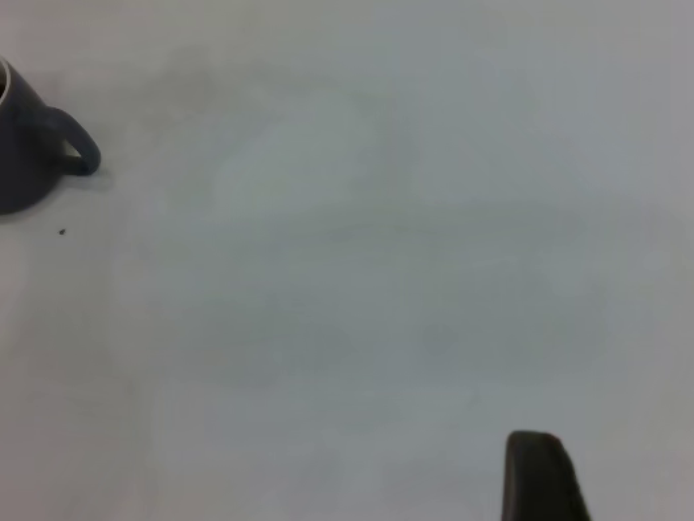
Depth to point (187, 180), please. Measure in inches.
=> about 20.2 inches
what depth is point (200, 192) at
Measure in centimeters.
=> about 50.8 centimeters
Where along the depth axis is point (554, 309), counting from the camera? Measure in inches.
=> about 17.9 inches
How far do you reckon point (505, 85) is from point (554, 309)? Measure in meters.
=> about 0.167 meters
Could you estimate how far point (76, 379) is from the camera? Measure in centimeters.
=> about 44.9 centimeters
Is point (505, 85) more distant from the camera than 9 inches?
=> yep
